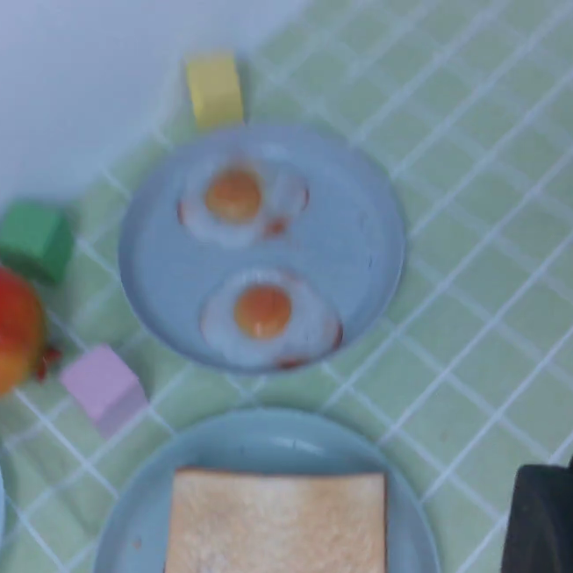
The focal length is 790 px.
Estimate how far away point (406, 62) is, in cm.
61.4
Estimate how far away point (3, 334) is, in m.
0.44
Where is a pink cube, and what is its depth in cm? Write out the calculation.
Position in the image: (99, 380)
Edges: (81, 357), (129, 419)
Size in pixels = √((129 − 81)² + (419 − 357)²) = 78 px
Physical size ≈ 4.7 cm
Depth = focal length × physical size ÷ size in pixels = 790 × 4.7 ÷ 78 = 47.6 cm
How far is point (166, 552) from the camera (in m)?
0.41
